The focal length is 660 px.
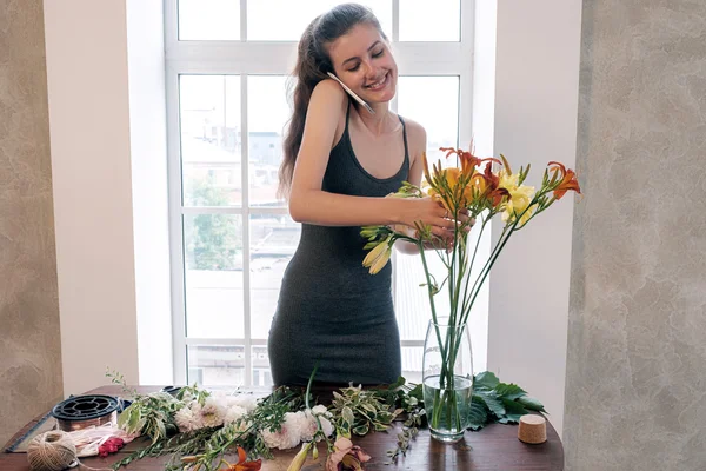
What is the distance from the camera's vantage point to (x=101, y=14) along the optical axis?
1929 millimetres

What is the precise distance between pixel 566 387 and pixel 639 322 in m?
0.32

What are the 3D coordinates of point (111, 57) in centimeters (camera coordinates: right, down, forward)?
(-71, -52, 194)

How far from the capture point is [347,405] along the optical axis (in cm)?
125

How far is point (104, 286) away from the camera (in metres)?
2.02

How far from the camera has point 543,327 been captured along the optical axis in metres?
2.05

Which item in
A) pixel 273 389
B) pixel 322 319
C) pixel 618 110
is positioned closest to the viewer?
pixel 273 389

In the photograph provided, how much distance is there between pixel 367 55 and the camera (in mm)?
1596

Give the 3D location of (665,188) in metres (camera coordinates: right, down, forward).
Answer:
(0.98, -0.15, 2.08)

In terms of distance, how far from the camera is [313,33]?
5.40 ft

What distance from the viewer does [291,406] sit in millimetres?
1273

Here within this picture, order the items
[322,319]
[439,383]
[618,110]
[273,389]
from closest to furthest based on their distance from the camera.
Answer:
[439,383], [273,389], [322,319], [618,110]

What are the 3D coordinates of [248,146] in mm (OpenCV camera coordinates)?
(-374, -319, 2369)

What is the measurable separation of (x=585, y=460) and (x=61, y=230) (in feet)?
6.10

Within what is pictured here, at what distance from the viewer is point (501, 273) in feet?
6.68

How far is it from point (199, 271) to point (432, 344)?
4.78ft

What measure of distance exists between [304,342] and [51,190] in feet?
3.42

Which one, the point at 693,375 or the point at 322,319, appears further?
the point at 693,375

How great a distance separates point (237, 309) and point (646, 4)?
1.71m

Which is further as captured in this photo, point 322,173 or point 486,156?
point 486,156

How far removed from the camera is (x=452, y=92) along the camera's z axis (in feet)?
7.72

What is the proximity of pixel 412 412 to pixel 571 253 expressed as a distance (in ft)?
3.35

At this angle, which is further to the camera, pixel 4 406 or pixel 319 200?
pixel 4 406
